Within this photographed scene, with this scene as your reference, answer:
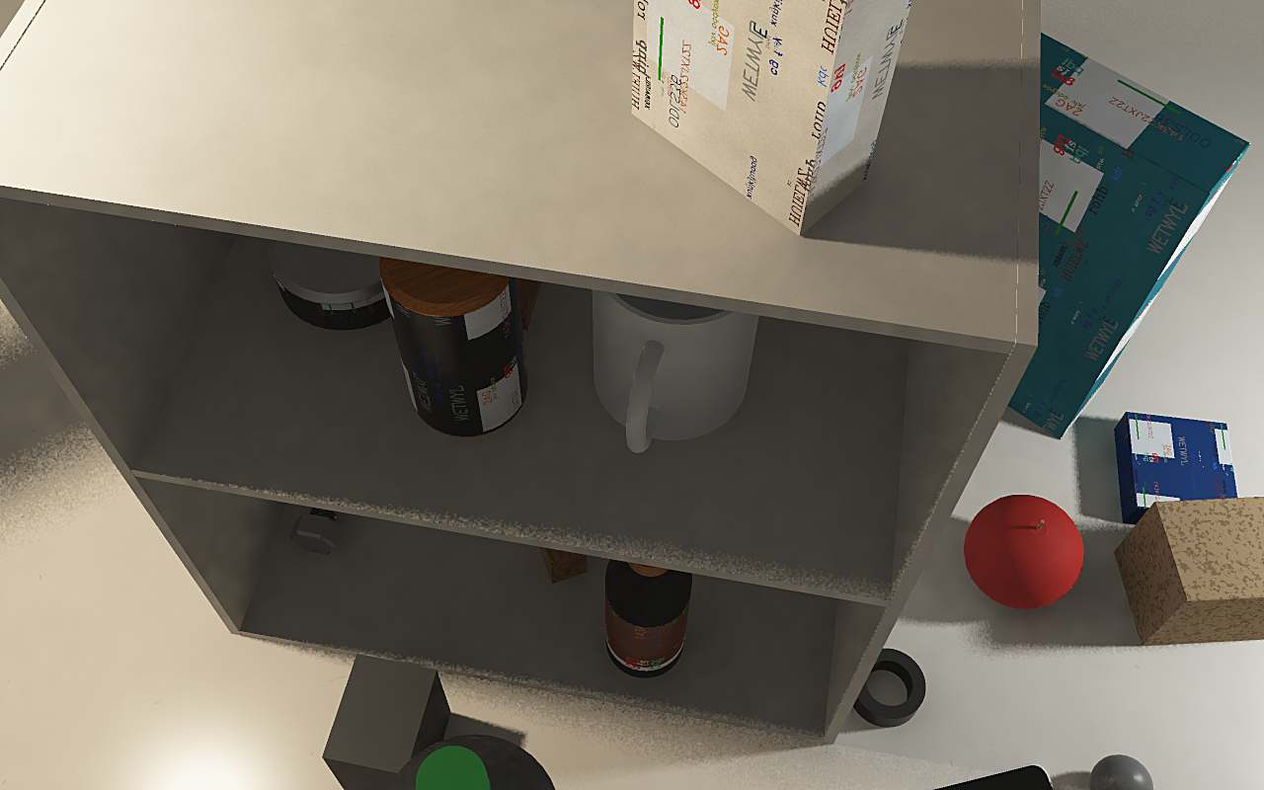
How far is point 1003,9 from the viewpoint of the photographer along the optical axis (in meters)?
0.54

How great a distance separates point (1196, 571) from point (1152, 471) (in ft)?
0.39

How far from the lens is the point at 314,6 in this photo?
532mm

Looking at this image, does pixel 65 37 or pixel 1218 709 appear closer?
pixel 65 37

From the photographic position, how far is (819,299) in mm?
453

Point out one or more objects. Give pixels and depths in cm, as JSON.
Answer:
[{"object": "can", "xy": [457, 344], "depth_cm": 61.0}, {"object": "box", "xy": [1170, 461], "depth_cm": 93.6}]

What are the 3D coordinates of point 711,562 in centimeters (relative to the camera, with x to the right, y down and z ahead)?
(4.2, 8.8, 65.2)

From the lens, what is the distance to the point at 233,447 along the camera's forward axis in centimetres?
68.5

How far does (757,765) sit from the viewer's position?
0.84 metres

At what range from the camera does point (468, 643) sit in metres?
0.87

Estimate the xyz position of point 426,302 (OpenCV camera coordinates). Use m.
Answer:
(-0.098, -0.044, 0.589)

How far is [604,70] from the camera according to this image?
514mm

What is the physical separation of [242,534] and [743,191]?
20.35 inches

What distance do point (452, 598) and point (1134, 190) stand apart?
1.741 feet

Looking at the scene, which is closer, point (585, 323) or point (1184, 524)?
point (585, 323)

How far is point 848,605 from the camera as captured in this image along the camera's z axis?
32.32 inches

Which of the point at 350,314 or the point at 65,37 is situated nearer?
the point at 65,37

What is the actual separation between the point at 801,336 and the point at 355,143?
325 mm
